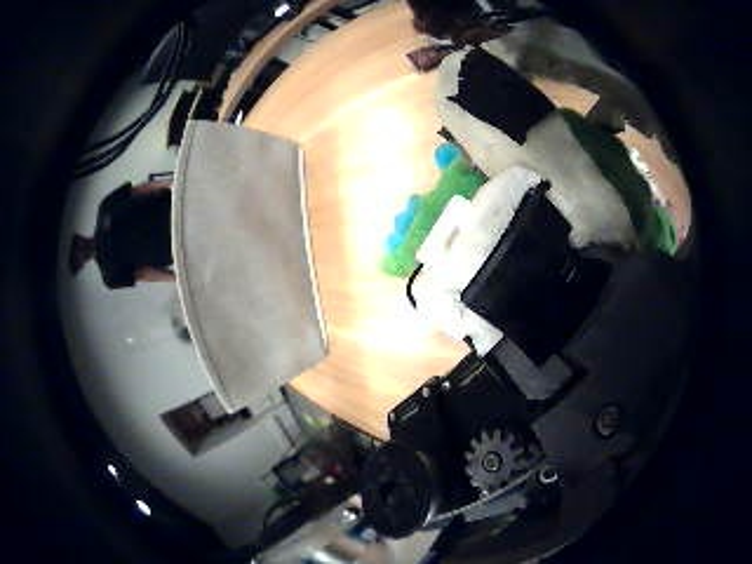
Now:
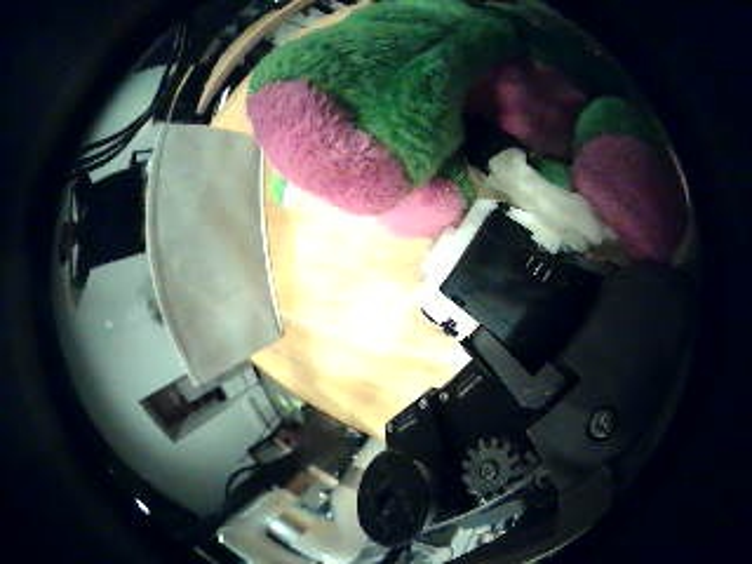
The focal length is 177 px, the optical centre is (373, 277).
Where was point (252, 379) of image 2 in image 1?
[278, 397]
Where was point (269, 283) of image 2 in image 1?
[313, 294]
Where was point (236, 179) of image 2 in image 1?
[275, 180]
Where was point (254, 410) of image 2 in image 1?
[280, 428]
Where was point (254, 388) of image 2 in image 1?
[281, 407]
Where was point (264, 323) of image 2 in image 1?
[308, 340]
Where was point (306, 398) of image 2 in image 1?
[349, 421]
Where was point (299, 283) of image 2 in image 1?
[352, 292]
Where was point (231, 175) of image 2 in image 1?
[270, 175]
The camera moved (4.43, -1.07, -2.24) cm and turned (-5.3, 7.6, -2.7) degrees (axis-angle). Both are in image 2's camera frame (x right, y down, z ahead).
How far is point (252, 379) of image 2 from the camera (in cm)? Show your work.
Match in image 1: (278, 397)
Lens distortion: too large to triangulate
Depth by eye: about 256.3 cm
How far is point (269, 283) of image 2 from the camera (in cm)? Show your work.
Match in image 1: (313, 294)
Lens distortion: too large to triangulate
Depth by eye: about 24.1 cm
